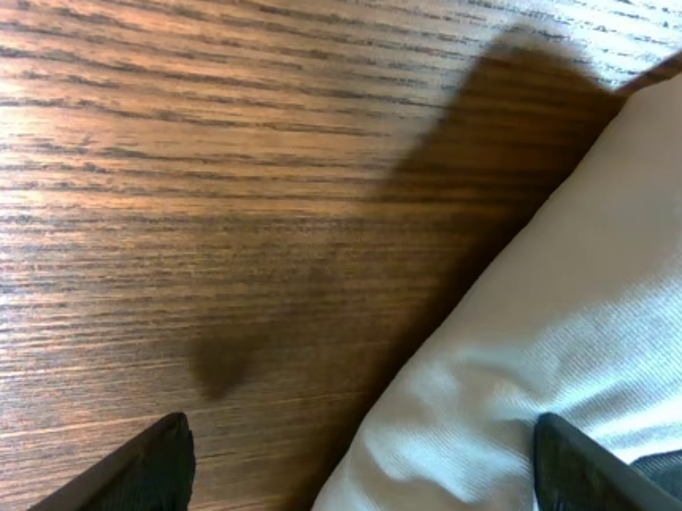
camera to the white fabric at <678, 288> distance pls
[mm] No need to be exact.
85 mm.
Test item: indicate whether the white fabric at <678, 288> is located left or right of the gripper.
Right for the white fabric at <678, 288>.
